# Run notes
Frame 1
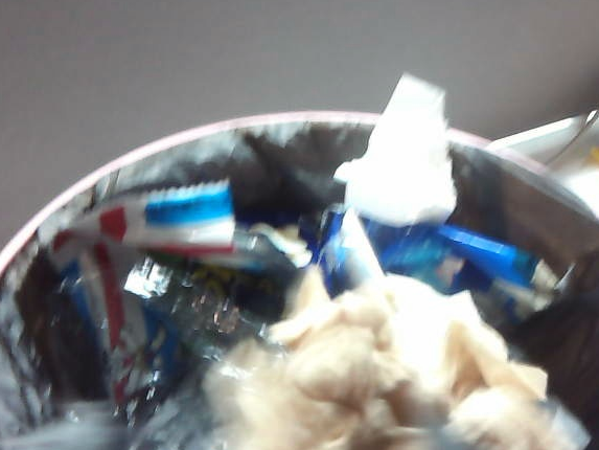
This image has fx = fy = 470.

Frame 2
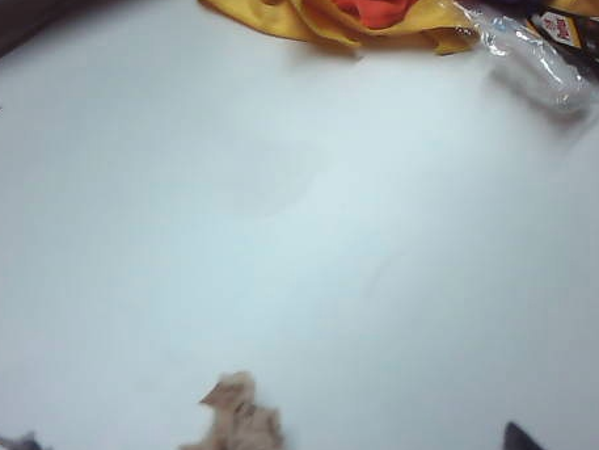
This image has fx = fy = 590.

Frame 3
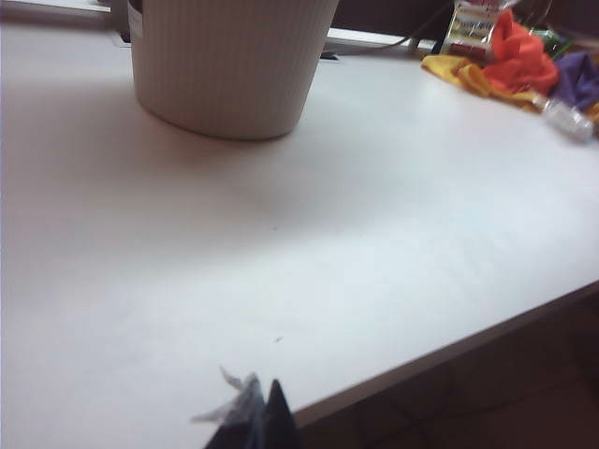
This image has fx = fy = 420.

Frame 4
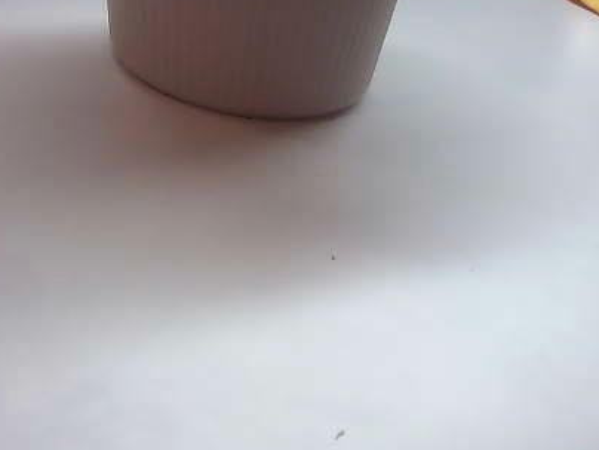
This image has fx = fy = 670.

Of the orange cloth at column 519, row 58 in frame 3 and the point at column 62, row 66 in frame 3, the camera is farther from the orange cloth at column 519, row 58 in frame 3.
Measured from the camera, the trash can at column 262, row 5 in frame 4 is 40.0 cm away.
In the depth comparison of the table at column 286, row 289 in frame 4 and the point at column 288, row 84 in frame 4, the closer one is the table at column 286, row 289 in frame 4.
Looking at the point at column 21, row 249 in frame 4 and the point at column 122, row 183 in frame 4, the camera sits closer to the point at column 21, row 249 in frame 4.
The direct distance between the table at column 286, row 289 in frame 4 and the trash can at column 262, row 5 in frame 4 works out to 17.9 cm.
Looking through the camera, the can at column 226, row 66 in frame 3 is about 39.1 cm away.
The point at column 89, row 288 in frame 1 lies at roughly 18.9 cm from the camera.
